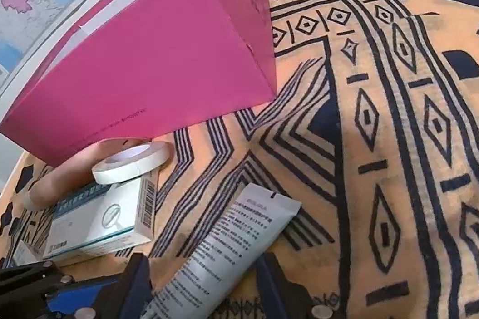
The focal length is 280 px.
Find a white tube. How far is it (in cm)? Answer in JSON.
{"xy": [251, 223], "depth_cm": 13.2}
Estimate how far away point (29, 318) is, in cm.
13.1
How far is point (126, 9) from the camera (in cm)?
13.1
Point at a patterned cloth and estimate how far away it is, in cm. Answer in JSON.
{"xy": [417, 127], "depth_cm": 10.9}
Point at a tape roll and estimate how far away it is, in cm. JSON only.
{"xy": [133, 162], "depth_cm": 17.9}
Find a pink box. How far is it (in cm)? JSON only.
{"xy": [178, 51], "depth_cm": 15.7}
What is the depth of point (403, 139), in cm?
11.1
